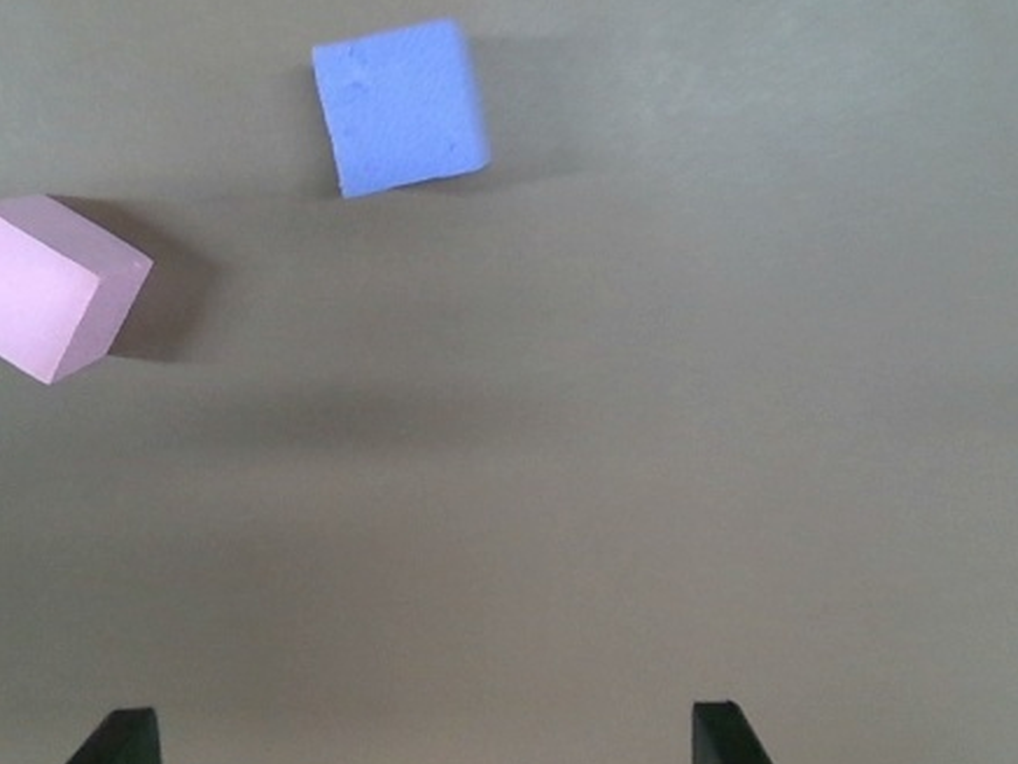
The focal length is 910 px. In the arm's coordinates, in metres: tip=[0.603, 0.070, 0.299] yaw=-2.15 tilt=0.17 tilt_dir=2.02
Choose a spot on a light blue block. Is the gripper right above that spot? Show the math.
Light blue block: at (402, 108)
Where the gripper would land: (513, 353)
Offset right in the image ≈ -0.042 m
Offset up in the image ≈ 0.115 m
Image right, in the arm's axes = (cos(yaw), sin(yaw)) = (cos(-2.15), sin(-2.15)) = (-0.547, -0.837)
Image up, in the arm's axes = (-sin(yaw), cos(yaw)) = (0.837, -0.547)
Move = offset right · image right + offset up · image up = -0.042 · (-0.547, -0.837) + 0.115 · (0.837, -0.547) = (0.119, -0.028) m
New position = tip + move = (0.603, 0.070) + (0.119, -0.028) = (0.722, 0.042) m
Distance to move = √(0.119² + (-0.028)²) = 0.122 m
Lined up (within 0.02 m)? 0.122 ≥ 0.02, so no
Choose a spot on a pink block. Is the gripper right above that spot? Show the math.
Pink block: at (40, 288)
Where the gripper would land: (513, 353)
Offset right in the image ≈ -0.207 m
Offset up in the image ≈ 0.042 m
Image right, in the arm's axes = (cos(yaw), sin(yaw)) = (cos(-2.15), sin(-2.15)) = (-0.547, -0.837)
Image up, in the arm's axes = (-sin(yaw), cos(yaw)) = (0.837, -0.547)
Move = offset right · image right + offset up · image up = -0.207 · (-0.547, -0.837) + 0.042 · (0.837, -0.547) = (0.148, 0.150) m
New position = tip + move = (0.603, 0.070) + (0.148, 0.150) = (0.751, 0.220) m
Distance to move = √(0.148² + 0.150²) = 0.211 m
Lined up (within 0.02 m)? 0.211 ≥ 0.02, so no
